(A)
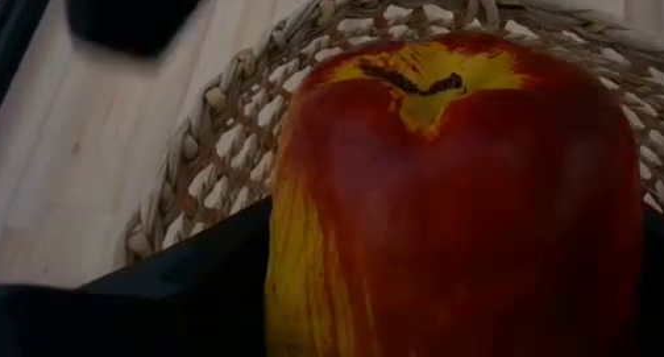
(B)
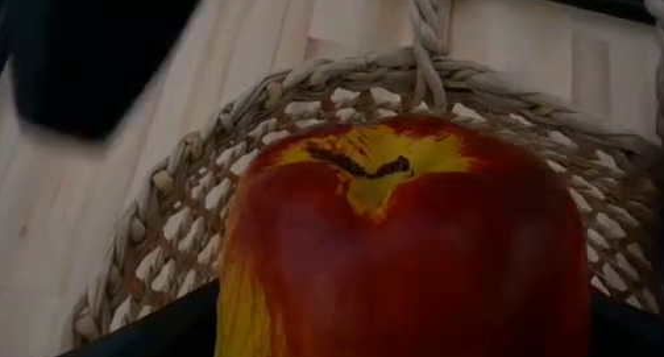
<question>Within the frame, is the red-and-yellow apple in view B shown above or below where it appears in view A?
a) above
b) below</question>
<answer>b</answer>
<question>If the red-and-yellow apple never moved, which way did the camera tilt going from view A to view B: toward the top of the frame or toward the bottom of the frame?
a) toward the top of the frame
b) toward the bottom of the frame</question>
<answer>a</answer>
